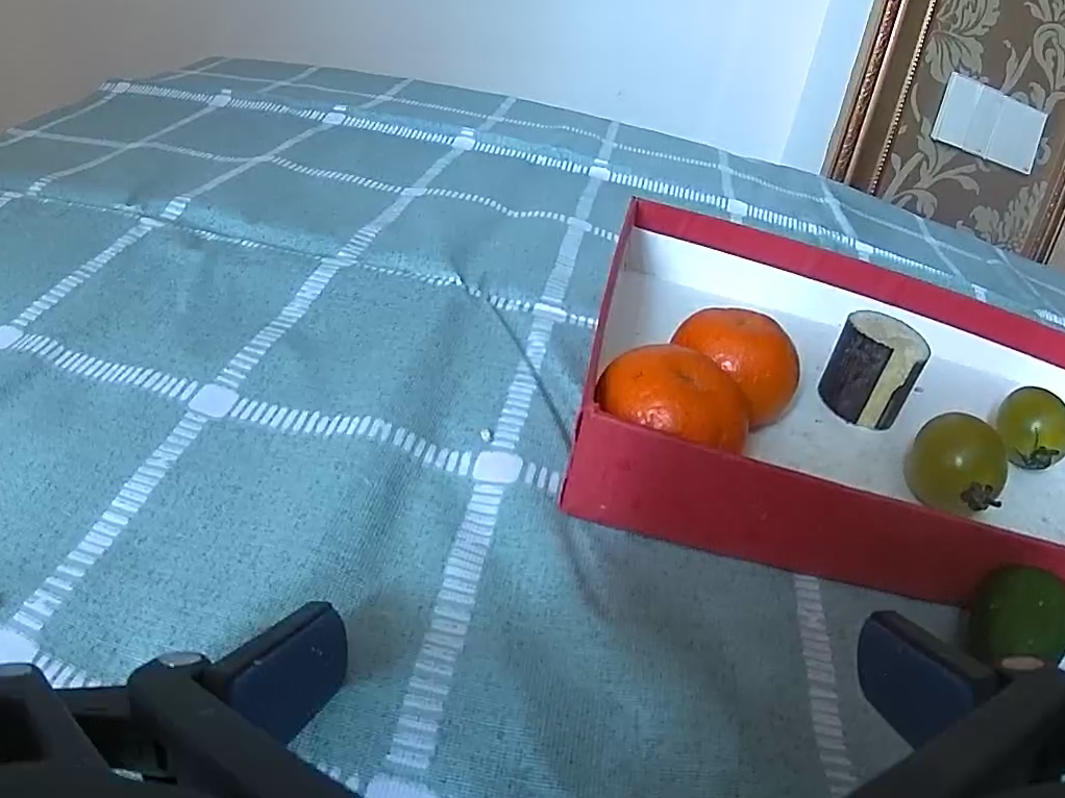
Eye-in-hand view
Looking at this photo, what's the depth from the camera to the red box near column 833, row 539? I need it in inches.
7.7

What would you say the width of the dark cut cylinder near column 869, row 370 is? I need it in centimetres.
3.3

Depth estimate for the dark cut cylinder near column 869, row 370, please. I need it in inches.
10.5

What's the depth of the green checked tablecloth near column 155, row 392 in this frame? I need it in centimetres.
20.2

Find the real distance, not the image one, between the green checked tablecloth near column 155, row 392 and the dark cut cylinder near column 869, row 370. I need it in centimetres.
23.6

